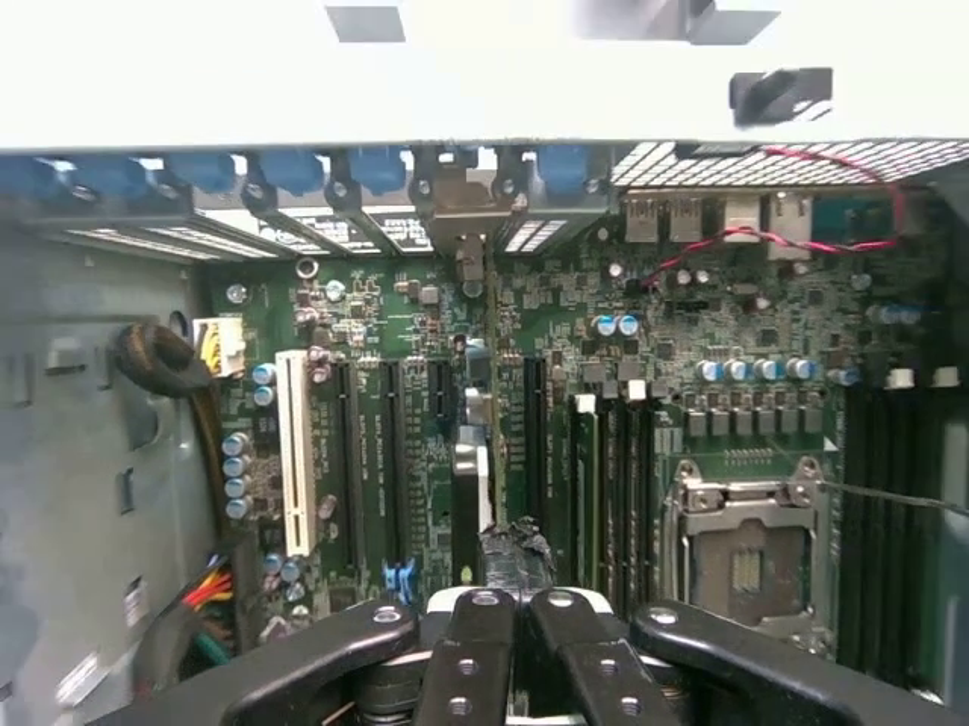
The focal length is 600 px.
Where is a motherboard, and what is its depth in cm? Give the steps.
Location: (591, 394)
Endpoints: (224, 423), (846, 426)
Apparent size = sqrt((846 - 224)^2 + (426 - 423)^2) = 622 px
Real size ≈ 27.5 cm
Distance = focal length * real size / apparent size = 600 * 27.5 / 622 = 26.5 cm
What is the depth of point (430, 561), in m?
0.265
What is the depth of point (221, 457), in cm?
25.5
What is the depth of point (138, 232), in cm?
16.1
